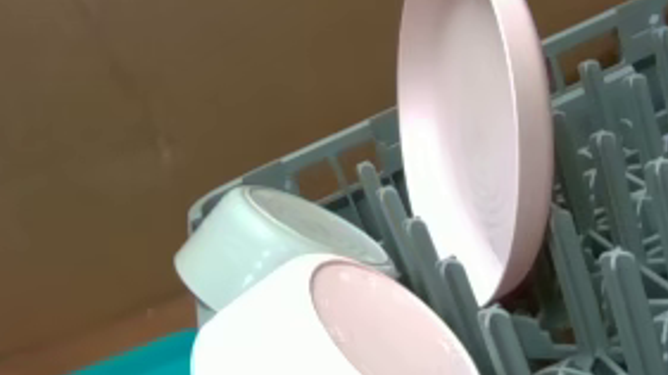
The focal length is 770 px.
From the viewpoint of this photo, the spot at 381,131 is 55.0 centimetres away.
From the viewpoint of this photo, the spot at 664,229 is 35.8 centimetres away.
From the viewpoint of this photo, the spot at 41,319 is 67.3 centimetres away.
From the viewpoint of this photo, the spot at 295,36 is 59.0 centimetres away.
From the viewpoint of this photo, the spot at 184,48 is 59.1 centimetres away.
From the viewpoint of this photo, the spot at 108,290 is 66.3 centimetres away.
